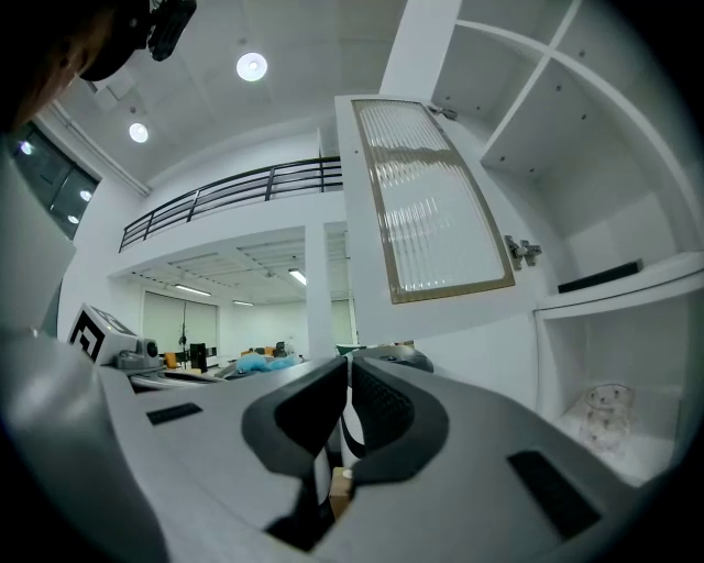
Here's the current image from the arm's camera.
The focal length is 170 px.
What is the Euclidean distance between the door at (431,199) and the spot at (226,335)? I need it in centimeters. 717 centimeters
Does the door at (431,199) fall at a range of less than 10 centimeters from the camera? no
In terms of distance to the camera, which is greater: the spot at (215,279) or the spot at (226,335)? the spot at (226,335)
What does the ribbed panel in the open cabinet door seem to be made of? It seems to be made of clear ribbed glass or plastic.
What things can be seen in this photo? There is a gripper with black fingers, a white cabinet with an open door, a balcony with a dark railing, ceiling lights and a box with a black-and-white marker.
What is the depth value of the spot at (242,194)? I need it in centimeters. 214 centimeters
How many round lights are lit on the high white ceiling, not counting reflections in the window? Two round lights.
